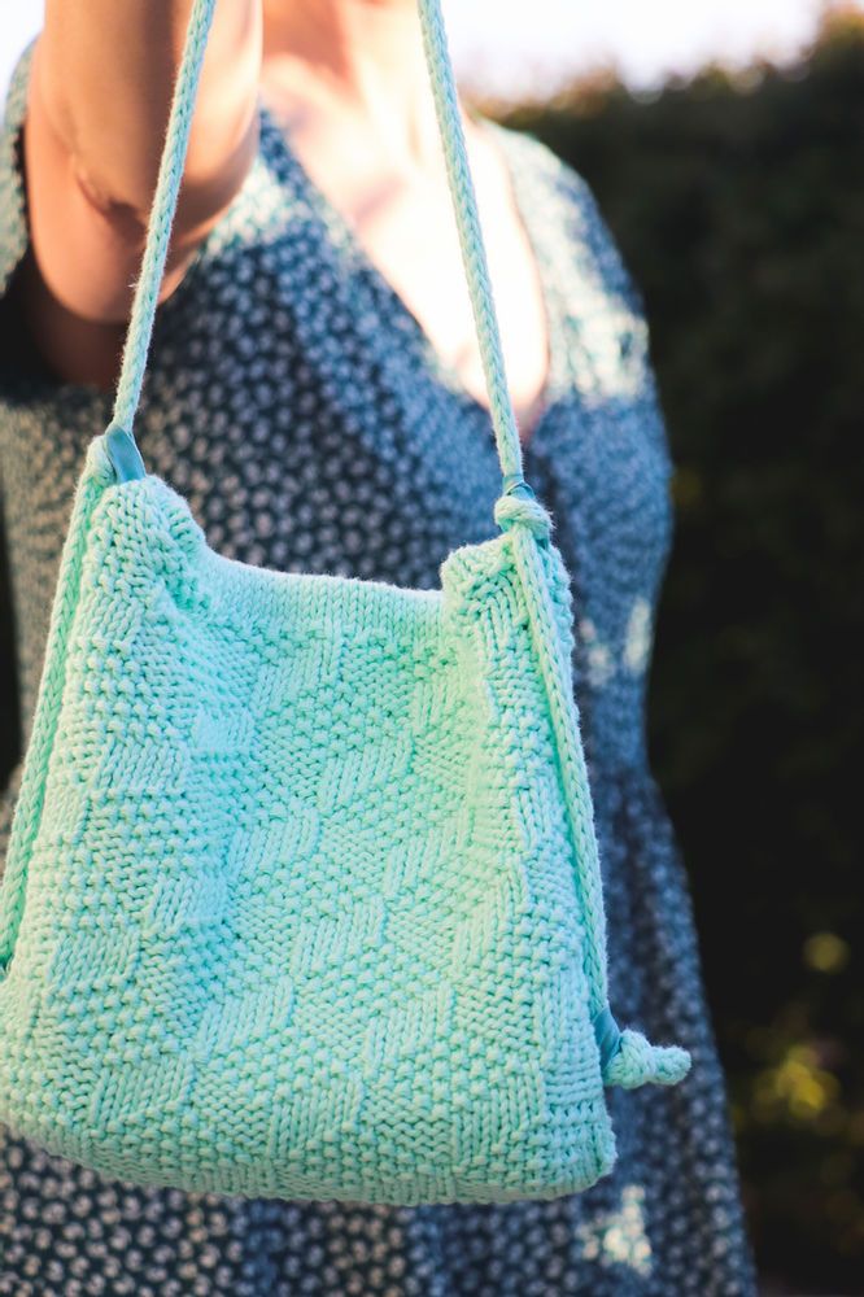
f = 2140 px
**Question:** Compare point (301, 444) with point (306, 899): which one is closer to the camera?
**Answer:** Point (306, 899) is in front.

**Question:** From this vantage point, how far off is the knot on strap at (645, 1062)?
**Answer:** The knot on strap at (645, 1062) sits about 0.783 meters away.

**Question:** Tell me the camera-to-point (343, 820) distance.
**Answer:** That's 0.807 meters.

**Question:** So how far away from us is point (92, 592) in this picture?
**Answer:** Looks like 0.787 meters.

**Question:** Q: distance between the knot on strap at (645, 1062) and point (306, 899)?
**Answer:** The distance is about 0.138 meters.

